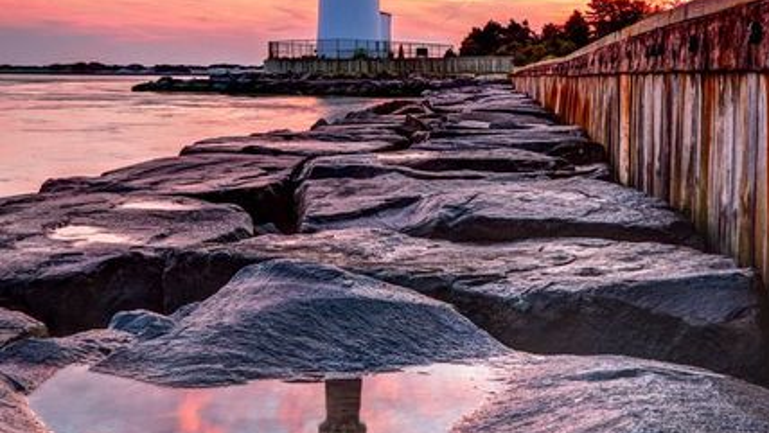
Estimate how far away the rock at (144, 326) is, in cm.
242.6
